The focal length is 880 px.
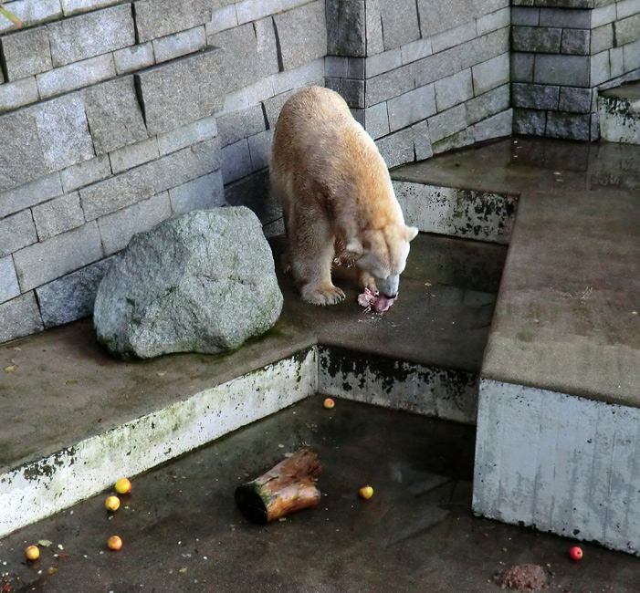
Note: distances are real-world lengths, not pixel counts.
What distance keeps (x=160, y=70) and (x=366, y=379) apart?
2.12 meters

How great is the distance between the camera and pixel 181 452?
456 centimetres

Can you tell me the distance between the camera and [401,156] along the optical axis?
7.01m

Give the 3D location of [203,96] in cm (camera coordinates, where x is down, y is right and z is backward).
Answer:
(-121, -71, -532)

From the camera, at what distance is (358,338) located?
5016 mm

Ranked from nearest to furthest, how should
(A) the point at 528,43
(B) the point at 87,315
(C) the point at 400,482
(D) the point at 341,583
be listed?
(D) the point at 341,583 → (C) the point at 400,482 → (B) the point at 87,315 → (A) the point at 528,43

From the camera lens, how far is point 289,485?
13.8 ft

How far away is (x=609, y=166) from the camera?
7027 millimetres

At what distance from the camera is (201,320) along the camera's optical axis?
185 inches

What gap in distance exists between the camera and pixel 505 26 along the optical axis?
297 inches

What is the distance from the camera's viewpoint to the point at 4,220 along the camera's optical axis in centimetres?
460

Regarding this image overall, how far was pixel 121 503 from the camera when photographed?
4.22m

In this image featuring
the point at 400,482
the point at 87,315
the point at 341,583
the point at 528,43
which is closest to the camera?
the point at 341,583

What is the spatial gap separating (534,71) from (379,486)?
4.66 meters

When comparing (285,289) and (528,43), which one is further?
(528,43)

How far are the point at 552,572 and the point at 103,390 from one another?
2313mm

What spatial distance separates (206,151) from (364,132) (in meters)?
0.99

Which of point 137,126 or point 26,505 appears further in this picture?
point 137,126

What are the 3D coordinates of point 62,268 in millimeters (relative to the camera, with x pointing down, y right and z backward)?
(-157, -1451, -4973)

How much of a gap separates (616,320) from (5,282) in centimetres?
319

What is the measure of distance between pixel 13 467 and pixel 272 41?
11.3 feet

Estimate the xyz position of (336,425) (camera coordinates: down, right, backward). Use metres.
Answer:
(0.71, 0.09, -4.87)

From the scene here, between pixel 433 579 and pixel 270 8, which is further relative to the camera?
pixel 270 8
